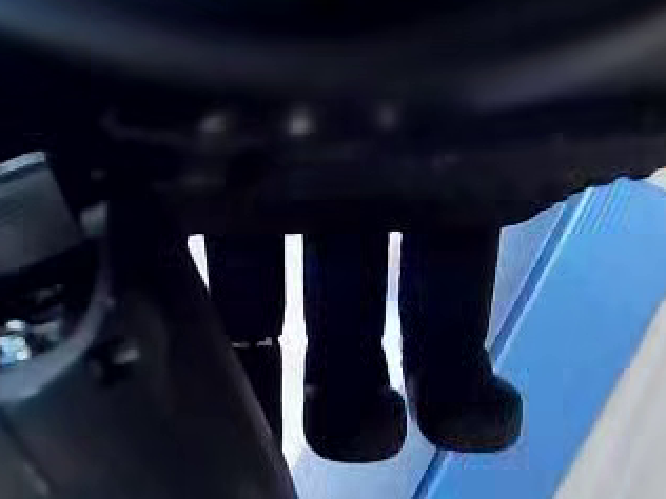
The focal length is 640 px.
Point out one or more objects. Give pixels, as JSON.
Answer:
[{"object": "blue folder", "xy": [511, 464]}]

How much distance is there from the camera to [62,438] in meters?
0.049

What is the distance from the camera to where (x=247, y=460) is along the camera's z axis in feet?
0.212

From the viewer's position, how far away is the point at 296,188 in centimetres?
7.0

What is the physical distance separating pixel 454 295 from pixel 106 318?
90mm

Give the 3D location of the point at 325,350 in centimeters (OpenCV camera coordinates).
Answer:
(-0.1, 2.1, 13.4)

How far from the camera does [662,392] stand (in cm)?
20.7

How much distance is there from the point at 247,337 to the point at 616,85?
0.096m

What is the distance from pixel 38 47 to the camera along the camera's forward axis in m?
0.046

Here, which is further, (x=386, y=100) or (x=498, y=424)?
(x=498, y=424)

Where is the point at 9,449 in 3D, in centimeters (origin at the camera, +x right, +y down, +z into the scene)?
(-2.7, 1.7, 4.8)

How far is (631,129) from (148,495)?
0.054m

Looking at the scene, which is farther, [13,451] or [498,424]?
[498,424]

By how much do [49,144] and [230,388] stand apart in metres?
0.029

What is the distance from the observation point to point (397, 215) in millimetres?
84

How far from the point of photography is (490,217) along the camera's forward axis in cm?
9.0

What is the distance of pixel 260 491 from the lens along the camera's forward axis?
2.62 inches
